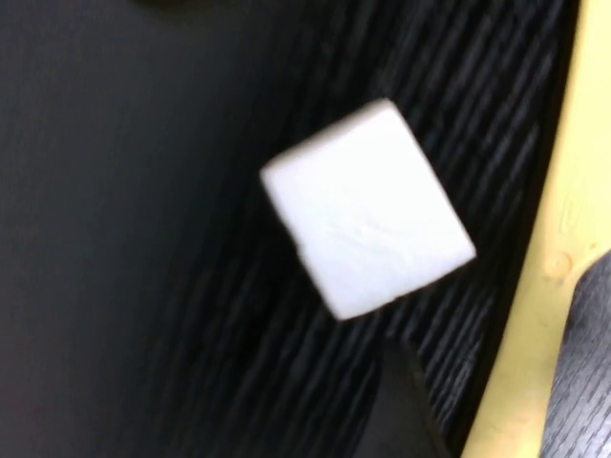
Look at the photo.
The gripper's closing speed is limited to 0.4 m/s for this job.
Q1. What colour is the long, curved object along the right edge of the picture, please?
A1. It is a pale yellow.

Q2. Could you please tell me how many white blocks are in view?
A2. Just one.

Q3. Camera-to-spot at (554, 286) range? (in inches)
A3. 5.3 in

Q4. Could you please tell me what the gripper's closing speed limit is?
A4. 0.4 m/s.

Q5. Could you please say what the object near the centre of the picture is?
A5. It is a small block with a square face.

